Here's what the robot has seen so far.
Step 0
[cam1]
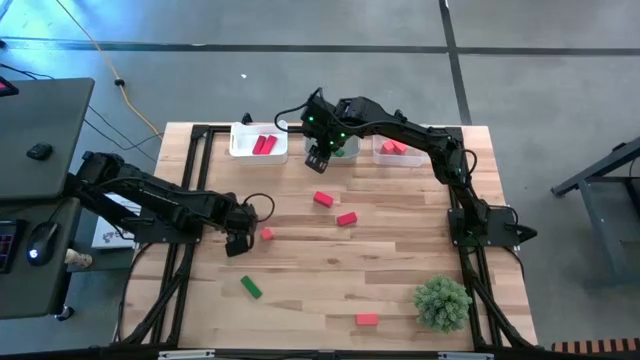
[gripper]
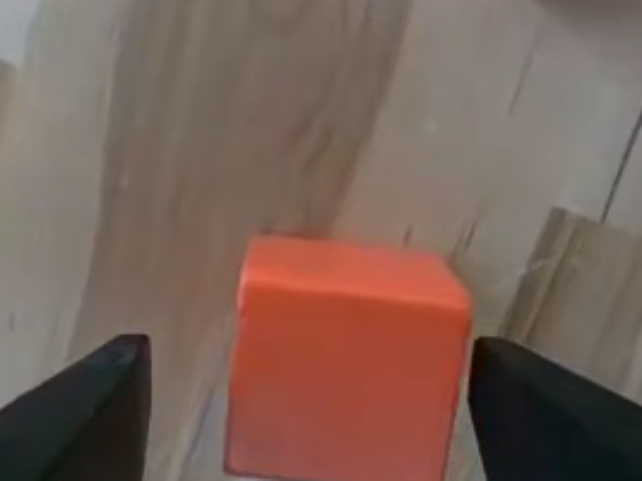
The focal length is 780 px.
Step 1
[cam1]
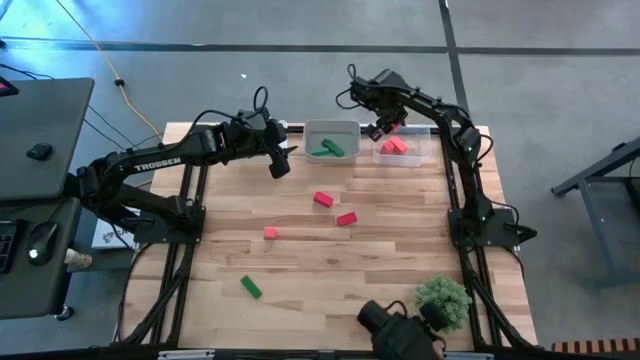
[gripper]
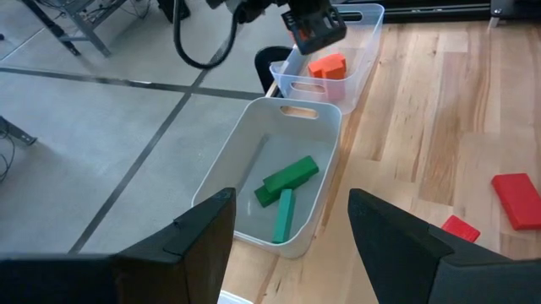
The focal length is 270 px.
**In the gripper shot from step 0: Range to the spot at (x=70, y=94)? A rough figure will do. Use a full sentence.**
The spot at (x=70, y=94) lies at roughly 12 cm from the camera.

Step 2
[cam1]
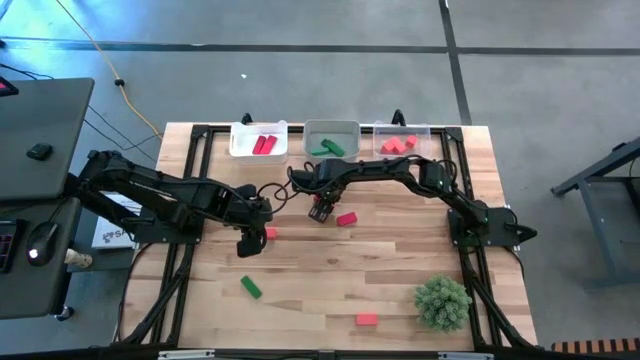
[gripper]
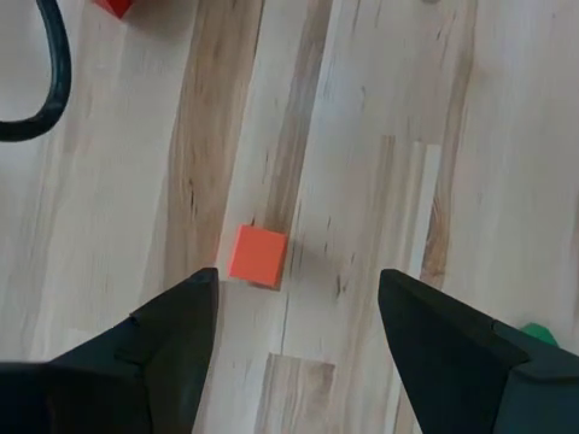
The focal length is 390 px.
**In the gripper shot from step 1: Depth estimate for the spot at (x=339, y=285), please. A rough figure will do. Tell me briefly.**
The depth of the spot at (x=339, y=285) is 31 cm.

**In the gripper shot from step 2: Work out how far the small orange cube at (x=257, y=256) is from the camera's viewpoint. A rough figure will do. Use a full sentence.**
From the lens, the small orange cube at (x=257, y=256) is about 23 cm away.

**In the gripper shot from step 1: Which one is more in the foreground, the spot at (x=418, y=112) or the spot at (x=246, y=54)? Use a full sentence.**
Of the spot at (x=418, y=112) and the spot at (x=246, y=54), nearest the camera position is the spot at (x=418, y=112).

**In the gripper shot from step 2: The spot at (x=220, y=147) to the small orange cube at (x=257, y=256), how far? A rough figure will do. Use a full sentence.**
The spot at (x=220, y=147) and the small orange cube at (x=257, y=256) sit about 8 cm from each other.

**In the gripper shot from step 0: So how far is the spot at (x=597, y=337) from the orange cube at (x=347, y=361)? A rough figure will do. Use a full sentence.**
The distance separating the spot at (x=597, y=337) and the orange cube at (x=347, y=361) is roughly 5 cm.

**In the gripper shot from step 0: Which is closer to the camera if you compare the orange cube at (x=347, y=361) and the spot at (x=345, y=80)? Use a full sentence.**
Of the spot at (x=345, y=80) and the orange cube at (x=347, y=361), the one nearer the lens is the orange cube at (x=347, y=361).

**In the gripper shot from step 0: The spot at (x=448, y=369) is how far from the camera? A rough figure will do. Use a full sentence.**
From where the picture was taken, the spot at (x=448, y=369) is about 10 cm away.

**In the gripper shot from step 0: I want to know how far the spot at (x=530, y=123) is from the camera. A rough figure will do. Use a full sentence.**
From where the picture was taken, the spot at (x=530, y=123) is about 13 cm away.

